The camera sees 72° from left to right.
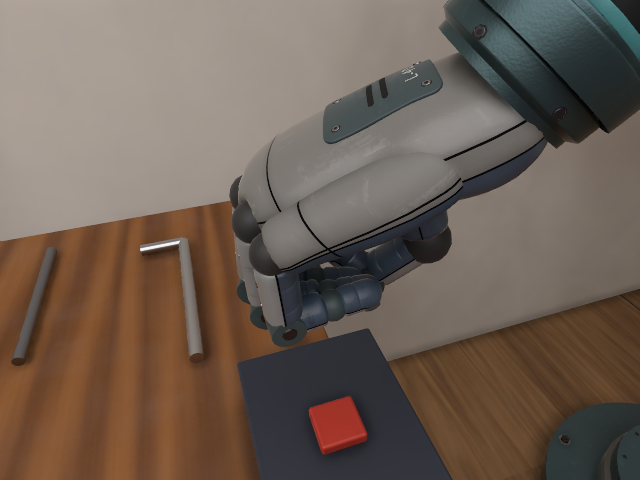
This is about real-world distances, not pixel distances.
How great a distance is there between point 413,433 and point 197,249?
31.4 centimetres

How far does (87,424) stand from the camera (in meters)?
0.32

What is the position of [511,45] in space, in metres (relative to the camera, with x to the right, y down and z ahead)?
(0.048, -0.049, 0.110)

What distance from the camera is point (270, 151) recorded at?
15.9cm

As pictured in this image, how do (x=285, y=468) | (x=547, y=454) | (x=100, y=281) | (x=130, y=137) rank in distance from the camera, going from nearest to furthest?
(x=285, y=468) < (x=100, y=281) < (x=130, y=137) < (x=547, y=454)

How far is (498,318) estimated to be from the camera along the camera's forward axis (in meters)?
1.37

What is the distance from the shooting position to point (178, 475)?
0.932 ft

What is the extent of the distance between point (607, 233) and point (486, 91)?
142.7 cm

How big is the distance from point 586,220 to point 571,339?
1.278 feet

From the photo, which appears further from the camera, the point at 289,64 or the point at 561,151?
the point at 561,151

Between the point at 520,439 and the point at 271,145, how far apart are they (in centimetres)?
120.6

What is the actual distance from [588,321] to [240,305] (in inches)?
55.17

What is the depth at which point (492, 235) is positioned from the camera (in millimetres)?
1145

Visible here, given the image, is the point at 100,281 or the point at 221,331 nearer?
the point at 221,331

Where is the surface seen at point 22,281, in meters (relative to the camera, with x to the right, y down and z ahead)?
(-0.305, 0.043, 0.448)

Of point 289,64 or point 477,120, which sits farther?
point 289,64

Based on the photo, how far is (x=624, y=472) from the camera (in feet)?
2.94

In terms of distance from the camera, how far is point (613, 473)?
3.003 feet

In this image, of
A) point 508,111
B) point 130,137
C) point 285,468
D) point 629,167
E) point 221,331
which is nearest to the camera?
point 508,111

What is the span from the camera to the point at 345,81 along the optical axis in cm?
79.1

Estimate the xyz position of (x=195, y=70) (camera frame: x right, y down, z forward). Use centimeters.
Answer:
(-20.1, -27.3, 70.4)

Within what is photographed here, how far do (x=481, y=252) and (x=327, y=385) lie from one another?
982 millimetres

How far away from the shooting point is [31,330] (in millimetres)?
383
